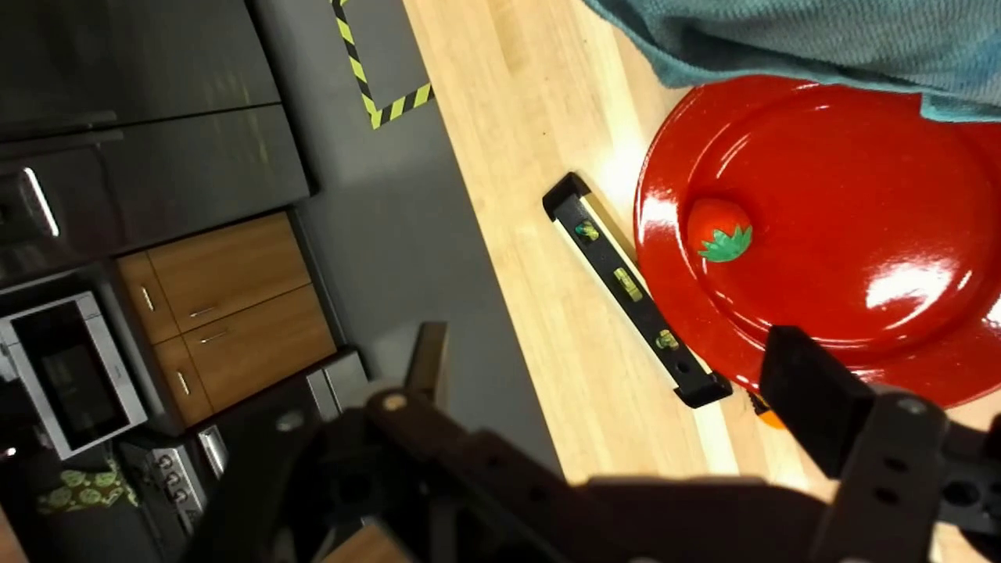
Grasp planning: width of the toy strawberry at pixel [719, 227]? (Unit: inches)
Roughly 1.7 inches
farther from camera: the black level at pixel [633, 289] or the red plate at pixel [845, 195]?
The black level
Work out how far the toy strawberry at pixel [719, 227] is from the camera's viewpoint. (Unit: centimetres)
Roughly 39.8 centimetres
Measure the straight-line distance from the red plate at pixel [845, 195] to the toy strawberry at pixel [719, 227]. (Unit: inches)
Roughly 3.1 inches
